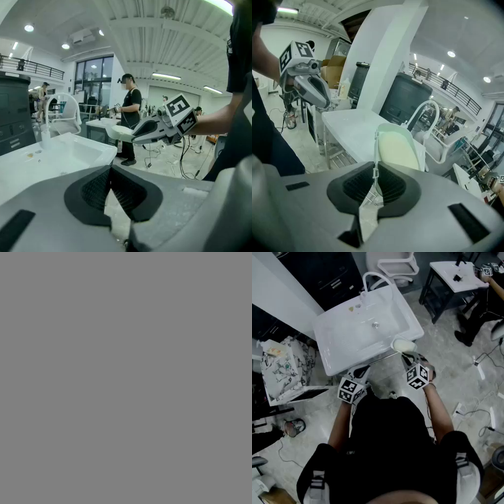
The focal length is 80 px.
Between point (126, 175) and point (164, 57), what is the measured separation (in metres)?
3.485

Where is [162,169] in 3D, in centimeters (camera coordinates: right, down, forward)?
(75.9, 88.2, 152.5)

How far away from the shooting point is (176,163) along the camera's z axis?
1734 mm

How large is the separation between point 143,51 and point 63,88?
261.42 inches

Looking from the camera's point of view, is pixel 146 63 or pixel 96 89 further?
pixel 96 89

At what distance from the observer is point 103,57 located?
14.816 ft

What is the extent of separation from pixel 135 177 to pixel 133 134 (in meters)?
0.200

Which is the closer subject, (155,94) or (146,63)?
(146,63)

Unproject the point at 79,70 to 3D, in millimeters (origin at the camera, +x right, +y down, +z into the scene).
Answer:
(-3489, -4432, 4896)

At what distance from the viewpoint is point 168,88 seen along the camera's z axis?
455.7 centimetres

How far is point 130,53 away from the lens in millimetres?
2182

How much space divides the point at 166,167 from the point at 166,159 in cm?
32.2

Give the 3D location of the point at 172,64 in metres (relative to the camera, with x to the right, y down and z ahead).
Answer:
(1.884, -2.326, 2.529)

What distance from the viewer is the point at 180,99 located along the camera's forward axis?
7.79 inches

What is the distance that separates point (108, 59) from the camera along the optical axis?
4.494 metres

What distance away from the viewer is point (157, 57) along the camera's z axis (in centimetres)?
226.6

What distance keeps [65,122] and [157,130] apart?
1205mm

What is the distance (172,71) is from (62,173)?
14.434ft

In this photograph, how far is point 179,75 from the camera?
3.049 m

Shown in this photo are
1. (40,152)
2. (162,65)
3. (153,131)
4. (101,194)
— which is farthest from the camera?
(162,65)

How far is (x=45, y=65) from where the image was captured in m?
3.076

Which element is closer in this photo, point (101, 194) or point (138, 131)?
point (101, 194)

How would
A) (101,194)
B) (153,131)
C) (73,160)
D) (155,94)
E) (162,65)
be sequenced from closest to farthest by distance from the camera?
(101,194) → (153,131) → (73,160) → (162,65) → (155,94)
